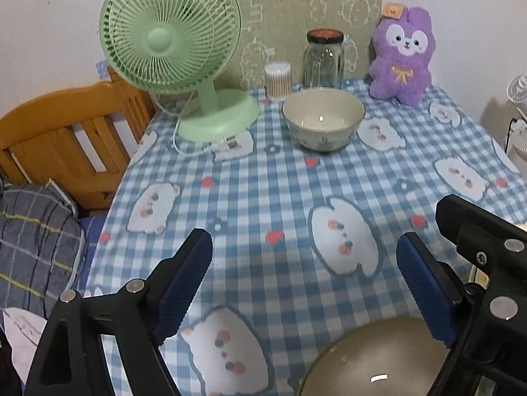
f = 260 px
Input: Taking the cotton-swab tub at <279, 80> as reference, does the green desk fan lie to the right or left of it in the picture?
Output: left
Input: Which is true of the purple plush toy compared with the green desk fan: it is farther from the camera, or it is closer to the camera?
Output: farther
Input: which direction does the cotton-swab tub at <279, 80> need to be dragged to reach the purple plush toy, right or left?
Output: right
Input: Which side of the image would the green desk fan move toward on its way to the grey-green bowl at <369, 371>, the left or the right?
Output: right
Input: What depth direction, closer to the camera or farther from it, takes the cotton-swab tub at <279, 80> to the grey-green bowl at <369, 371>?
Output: closer
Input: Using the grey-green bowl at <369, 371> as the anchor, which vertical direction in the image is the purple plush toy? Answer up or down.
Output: up
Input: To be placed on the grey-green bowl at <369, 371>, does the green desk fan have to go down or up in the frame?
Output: down
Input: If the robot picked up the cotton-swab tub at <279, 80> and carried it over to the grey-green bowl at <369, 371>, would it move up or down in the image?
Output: down
